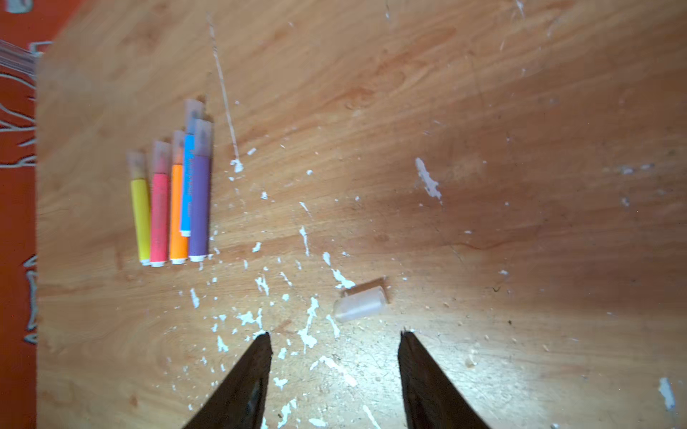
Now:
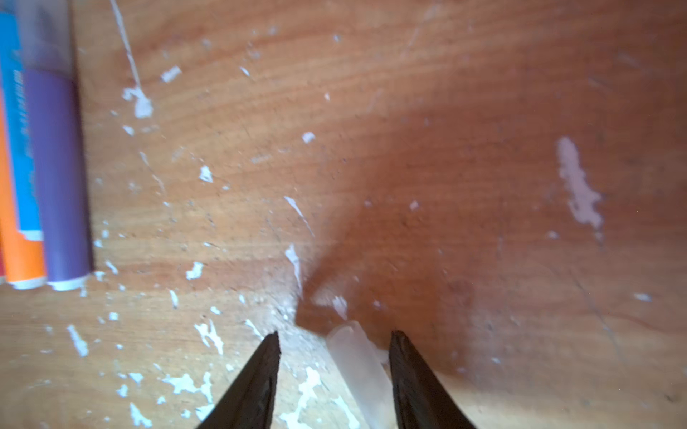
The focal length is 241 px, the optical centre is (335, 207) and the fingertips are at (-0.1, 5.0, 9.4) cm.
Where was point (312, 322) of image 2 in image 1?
[313, 269]
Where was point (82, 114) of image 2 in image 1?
[212, 174]
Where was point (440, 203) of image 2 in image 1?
[368, 195]
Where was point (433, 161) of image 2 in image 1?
[363, 175]
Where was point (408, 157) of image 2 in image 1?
[352, 175]
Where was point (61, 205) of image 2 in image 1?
[199, 217]
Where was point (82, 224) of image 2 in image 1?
[206, 227]
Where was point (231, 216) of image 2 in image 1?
[275, 215]
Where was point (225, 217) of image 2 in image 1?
[272, 216]
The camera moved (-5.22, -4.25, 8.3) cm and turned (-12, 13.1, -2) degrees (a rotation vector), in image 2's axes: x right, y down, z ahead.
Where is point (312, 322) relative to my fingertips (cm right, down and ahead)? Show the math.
Match in image 1: (313, 269)
Lens distortion: small
Corrected for the turn = (313, 269) rotated by (12, -13.1, 2) degrees = (255, 217)
Shift in y = 217 − 322 = -105 px
Pixels from centre = 217 − 207 = 10 px
Depth = (focal length × move down − pixels from centre × move ahead) ÷ shift = (241 × (-4.25) − 10 × 8.3) ÷ (-105) = (-1024.25 − 83) ÷ (-105) = -1107.25 ÷ (-105) = 10.5 cm
Right of the camera ≈ -1.0 cm
Down from the camera ≈ 4.7 cm
From the fingertips = (right, down, depth) − fingertips = (-1.0, 4.7, 10.5) − (-0.1, 5.0, 9.4) = (-0.9, -0.3, 1.1) cm
Between the fingers? maybe
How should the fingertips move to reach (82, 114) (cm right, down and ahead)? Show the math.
Match in image 1: (212, 174)
Lens distortion: small
Corrected for the turn = (212, 174) rotated by (12, -13.1, 2) degrees = (123, 103)
Shift in x = 123 − 82 = 41 px
Pixels from centre = 123 − 335 = -212 px
Depth = (focal length × move right − pixels from centre × move ahead) ÷ shift = (241 × (-5.22) − (-212) × 8.3) ÷ 41 = (-1258.02 − (-1759.6)) ÷ 41 = 501.58 ÷ 41 = 12.2 cm
Right of the camera ≈ -12.9 cm
Down from the camera ≈ -4.4 cm
From the fingertips = (right, down, depth) − fingertips = (-12.9, -4.4, 12.2) − (-0.1, 5.0, 9.4) = (-12.8, -9.4, 2.8) cm
Between the fingers? no
